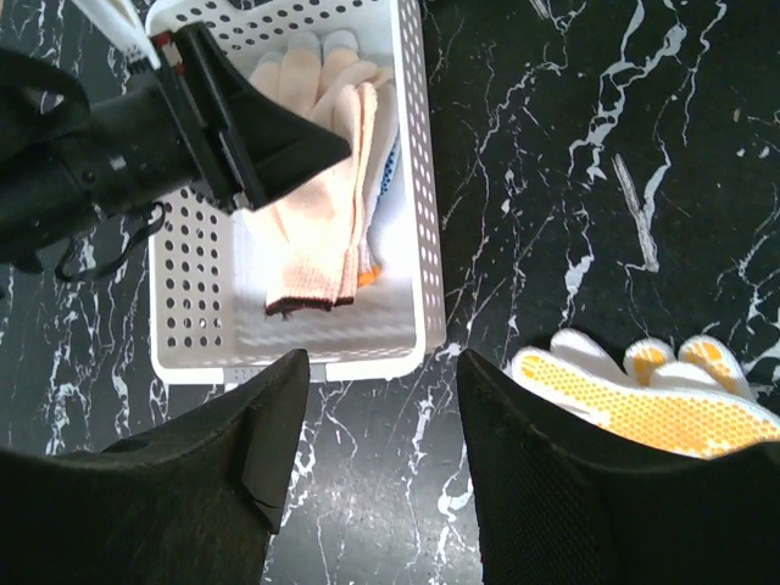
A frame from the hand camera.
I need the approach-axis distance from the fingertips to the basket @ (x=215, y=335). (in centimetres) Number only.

15.4

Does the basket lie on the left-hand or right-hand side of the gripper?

left

